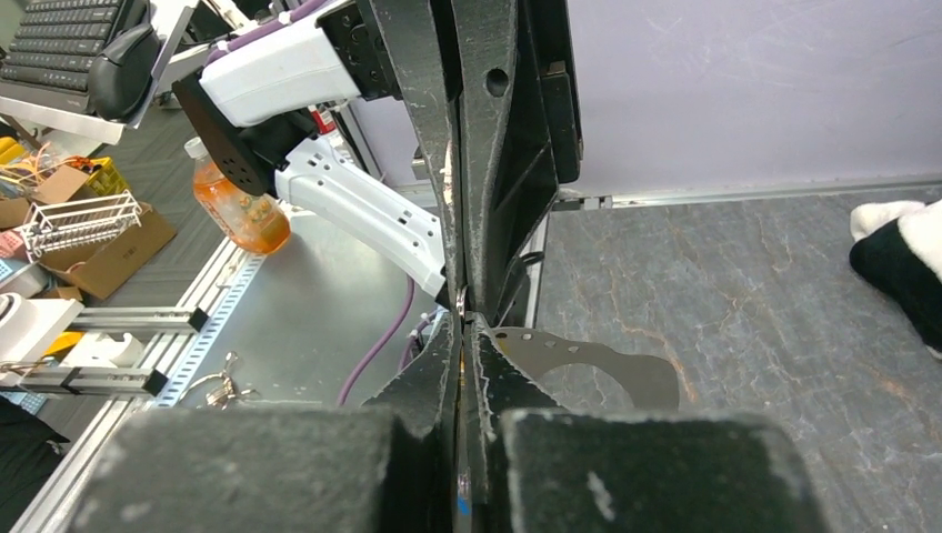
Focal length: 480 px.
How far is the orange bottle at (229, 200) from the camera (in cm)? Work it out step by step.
True size ≈ 16.7 cm
Edges: (194, 171), (282, 244)
Size in pixels = √((282 - 194)² + (244 - 171)²) = 114 px
Depth = focal length × true size / size in pixels = 480 × 16.7 / 114 = 70.3 cm
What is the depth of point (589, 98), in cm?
64.7
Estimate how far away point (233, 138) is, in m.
0.423
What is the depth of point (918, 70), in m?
0.545
